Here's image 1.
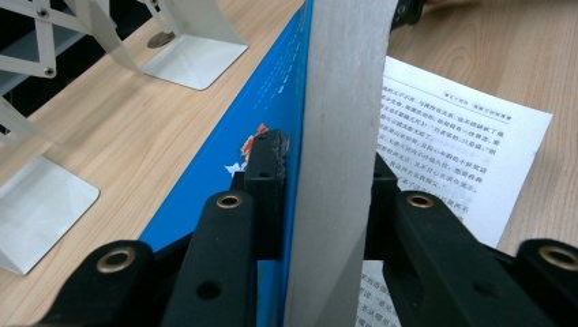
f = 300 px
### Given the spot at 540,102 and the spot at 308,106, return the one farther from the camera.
spot at 540,102

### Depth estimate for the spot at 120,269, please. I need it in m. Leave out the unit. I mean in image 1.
0.057

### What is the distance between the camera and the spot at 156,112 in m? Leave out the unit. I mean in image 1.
0.327

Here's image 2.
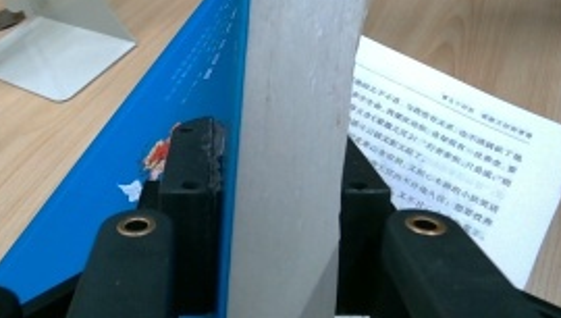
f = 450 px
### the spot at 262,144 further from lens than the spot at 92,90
No.

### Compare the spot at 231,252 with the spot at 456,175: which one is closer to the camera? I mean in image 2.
spot at 231,252

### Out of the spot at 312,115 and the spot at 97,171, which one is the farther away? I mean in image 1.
spot at 97,171

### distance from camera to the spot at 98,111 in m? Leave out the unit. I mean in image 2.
0.306

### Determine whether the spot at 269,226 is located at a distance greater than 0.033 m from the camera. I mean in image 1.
Yes.

